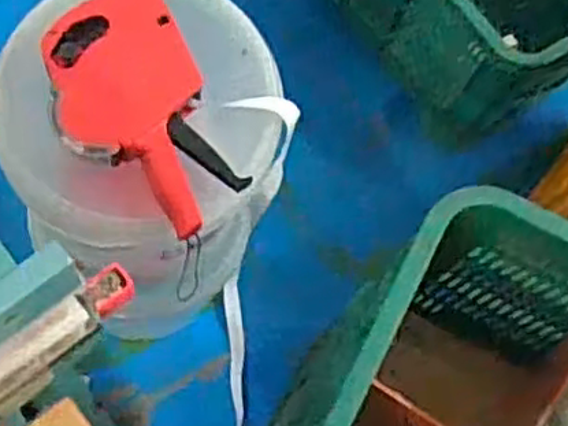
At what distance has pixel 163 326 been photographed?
1.226 meters

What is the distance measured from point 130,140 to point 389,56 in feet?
2.403

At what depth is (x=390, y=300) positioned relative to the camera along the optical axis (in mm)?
683

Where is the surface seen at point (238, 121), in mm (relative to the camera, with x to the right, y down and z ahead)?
(-41, -84, 783)

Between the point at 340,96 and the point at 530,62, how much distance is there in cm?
35.8

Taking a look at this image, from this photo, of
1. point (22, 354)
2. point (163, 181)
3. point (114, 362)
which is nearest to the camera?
point (22, 354)

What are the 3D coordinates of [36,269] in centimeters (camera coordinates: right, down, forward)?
(-13.3, 3.0, 45.0)

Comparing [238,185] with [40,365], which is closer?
[40,365]

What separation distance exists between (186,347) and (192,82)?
596 mm

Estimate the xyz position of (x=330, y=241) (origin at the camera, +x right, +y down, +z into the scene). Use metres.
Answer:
(0.078, 0.049, 1.495)

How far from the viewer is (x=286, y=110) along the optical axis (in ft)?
2.512

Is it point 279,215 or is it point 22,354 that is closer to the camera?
point 22,354

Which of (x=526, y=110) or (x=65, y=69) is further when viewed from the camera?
(x=526, y=110)

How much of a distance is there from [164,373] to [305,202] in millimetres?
419

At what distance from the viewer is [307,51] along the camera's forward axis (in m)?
1.450

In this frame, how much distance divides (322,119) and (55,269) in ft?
3.475

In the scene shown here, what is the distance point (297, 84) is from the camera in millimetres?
1469

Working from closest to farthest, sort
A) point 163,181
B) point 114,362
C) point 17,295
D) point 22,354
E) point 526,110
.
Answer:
1. point 17,295
2. point 22,354
3. point 163,181
4. point 114,362
5. point 526,110

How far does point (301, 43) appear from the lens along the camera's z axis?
1445mm

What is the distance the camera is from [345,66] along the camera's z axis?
1.433 m

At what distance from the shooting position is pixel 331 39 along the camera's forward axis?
1.430 m

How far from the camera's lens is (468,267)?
2.835ft

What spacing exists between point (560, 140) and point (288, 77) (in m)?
0.453
